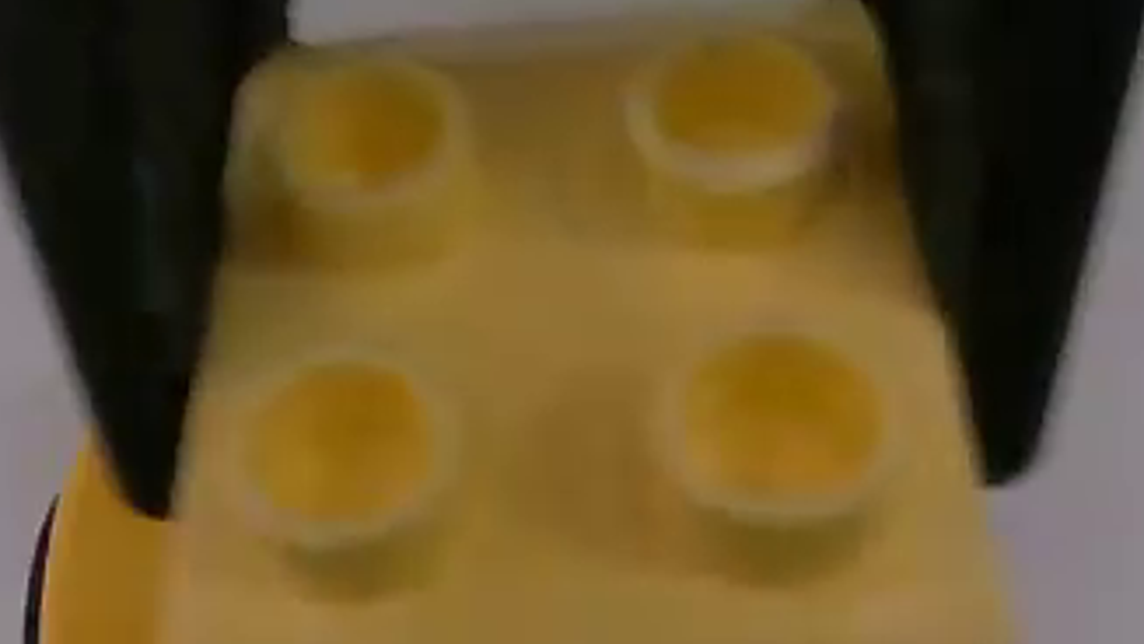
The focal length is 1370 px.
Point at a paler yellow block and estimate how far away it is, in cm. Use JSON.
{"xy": [578, 512], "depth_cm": 5.7}
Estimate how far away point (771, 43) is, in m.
0.063
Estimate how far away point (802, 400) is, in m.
0.058
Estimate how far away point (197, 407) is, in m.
0.062
